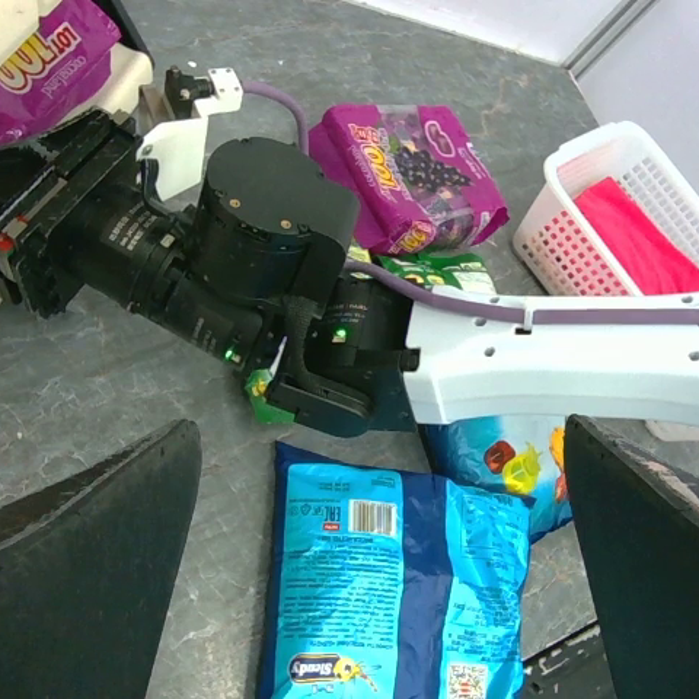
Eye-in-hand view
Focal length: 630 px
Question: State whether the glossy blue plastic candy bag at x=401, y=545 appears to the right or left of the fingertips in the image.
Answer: right

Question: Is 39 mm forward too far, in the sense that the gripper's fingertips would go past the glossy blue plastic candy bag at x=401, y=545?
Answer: No.

